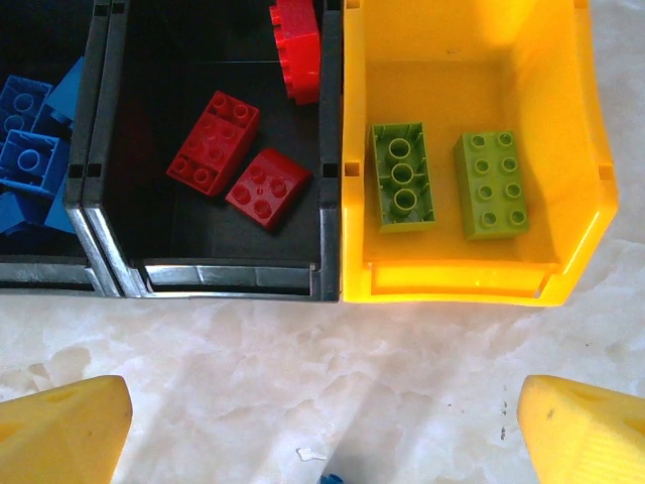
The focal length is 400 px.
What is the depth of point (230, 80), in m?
0.278
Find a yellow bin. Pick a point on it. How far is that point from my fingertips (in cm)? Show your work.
Where the fingertips would meet: at (325, 396), depth ≈ 9.3 cm
Yellow bin: at (460, 66), depth ≈ 27.1 cm
Ahead = object depth − fingertip depth = 27.1 − 9.3 = 17.8 cm
Right of the fingertips ≈ 9.4 cm
Down from the fingertips ≈ -15.9 cm
Total distance = √(ahead² + right² + down²) = √(17.8² + 9.4² + (-15.9)²) = 25.7 cm
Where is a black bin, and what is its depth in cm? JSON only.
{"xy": [173, 241], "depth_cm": 25.5}
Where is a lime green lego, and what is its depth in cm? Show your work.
Pixel: (489, 176)
Opposite edges: (484, 133), (498, 238)
Apparent size = √((498 − 484)² + (238 − 133)²) = 106 px
Real size ≈ 6.4 cm
Distance from the camera = focal length × real size / apparent size = 400 × 6.4 / 106 = 24.2 cm
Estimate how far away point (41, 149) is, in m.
0.236
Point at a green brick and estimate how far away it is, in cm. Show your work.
Pixel: (399, 153)
Opposite edges: (397, 124), (408, 231)
Apparent size = √((408 − 397)² + (231 − 124)²) = 108 px
Real size ≈ 6.7 cm
Distance from the camera = focal length × real size / apparent size = 400 × 6.7 / 108 = 24.8 cm
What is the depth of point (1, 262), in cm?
21.7
